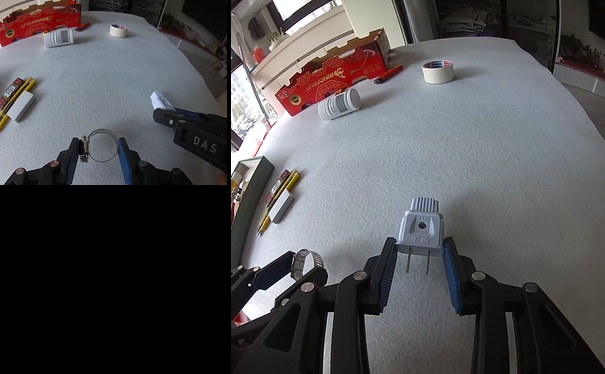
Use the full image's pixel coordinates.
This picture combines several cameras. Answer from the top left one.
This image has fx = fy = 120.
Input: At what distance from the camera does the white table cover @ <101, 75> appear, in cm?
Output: 21.2 centimeters
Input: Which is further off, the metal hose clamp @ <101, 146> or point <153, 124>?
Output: point <153, 124>
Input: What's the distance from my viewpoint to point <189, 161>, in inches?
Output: 5.5 inches
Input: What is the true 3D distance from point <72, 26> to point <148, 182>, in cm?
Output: 43.7 centimeters
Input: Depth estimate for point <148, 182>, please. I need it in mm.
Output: 53 millimeters
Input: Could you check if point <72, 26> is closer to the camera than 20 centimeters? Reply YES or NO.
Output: NO
